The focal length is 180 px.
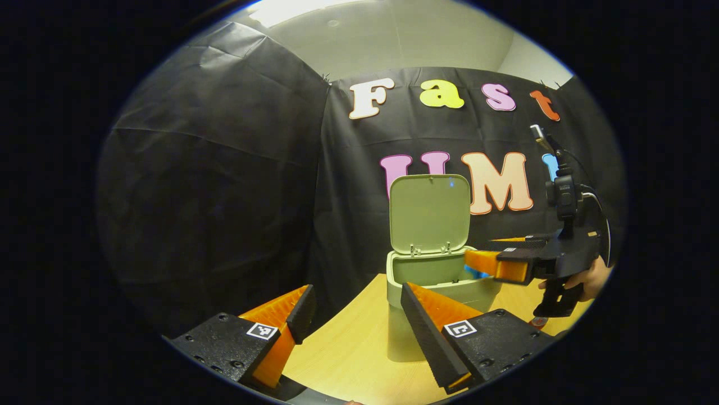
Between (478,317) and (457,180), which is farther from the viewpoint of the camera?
(457,180)

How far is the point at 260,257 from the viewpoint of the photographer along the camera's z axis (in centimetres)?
51.6

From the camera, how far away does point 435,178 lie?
1.184 ft

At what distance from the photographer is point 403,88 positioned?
0.737 meters

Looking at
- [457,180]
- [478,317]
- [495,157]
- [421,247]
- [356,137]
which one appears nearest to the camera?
[478,317]

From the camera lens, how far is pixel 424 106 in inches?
27.82

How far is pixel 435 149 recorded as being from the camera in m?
0.700

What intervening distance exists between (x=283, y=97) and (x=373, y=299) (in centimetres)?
96.4

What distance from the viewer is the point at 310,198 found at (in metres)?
0.822

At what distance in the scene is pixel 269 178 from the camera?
1.828 ft

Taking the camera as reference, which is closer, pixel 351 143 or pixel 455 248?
pixel 455 248

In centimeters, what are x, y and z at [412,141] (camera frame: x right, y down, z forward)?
(23.9, -33.1, 73.9)

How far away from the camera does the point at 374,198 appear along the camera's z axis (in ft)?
2.763

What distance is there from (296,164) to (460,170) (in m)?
0.692

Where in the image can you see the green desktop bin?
(404, 326)

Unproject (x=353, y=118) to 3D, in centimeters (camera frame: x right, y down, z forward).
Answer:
(-3.2, -52.5, 84.6)

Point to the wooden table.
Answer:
[348, 349]

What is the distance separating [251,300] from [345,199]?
2.225 feet

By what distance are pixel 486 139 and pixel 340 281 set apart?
1115 mm
